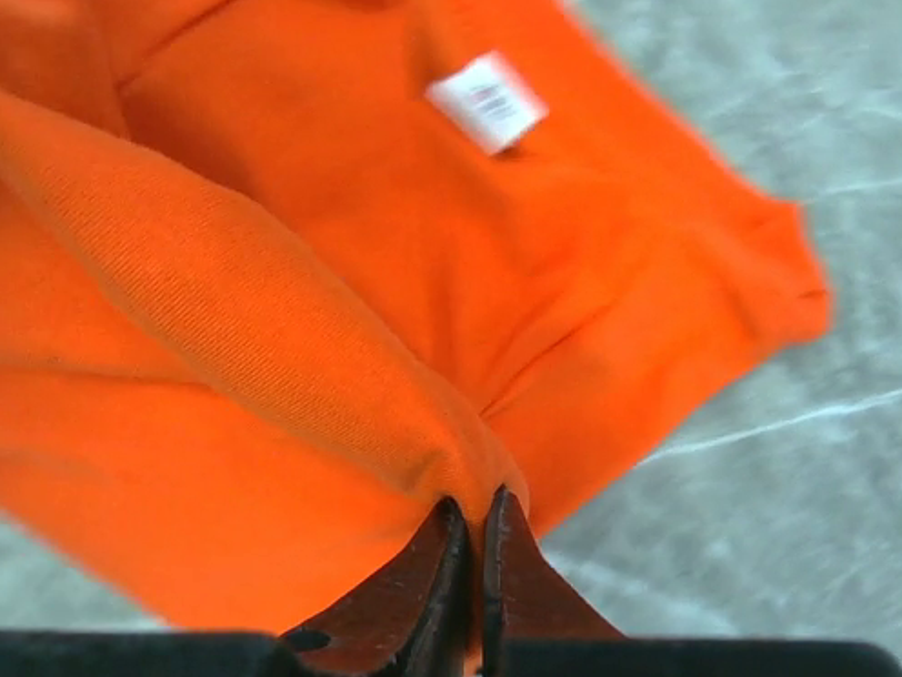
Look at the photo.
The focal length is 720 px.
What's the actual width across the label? Best guess: 2.6cm.
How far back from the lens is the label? 21.4cm, roughly.
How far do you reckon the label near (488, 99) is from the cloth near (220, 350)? That's roughly 12.6cm.
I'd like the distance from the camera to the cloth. That's 13.2cm.
